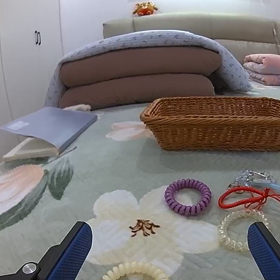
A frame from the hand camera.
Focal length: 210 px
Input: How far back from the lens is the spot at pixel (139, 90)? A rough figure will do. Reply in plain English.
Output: 773 millimeters from the camera.
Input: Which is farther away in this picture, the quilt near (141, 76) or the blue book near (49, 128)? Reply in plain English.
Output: The quilt, by depth.
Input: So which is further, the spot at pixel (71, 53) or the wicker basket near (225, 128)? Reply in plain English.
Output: It would be the spot at pixel (71, 53).
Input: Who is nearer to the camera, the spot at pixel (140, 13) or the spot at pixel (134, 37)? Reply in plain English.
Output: Pretty sure it's the spot at pixel (134, 37).
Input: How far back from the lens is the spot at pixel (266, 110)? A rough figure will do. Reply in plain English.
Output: The camera is 410 millimeters from the spot at pixel (266, 110).
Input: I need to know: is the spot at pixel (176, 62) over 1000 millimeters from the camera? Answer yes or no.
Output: no
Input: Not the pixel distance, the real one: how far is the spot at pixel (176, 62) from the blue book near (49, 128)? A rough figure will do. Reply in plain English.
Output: I'd say 517 millimeters.
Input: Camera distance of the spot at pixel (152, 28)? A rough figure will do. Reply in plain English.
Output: That's 1674 millimeters.
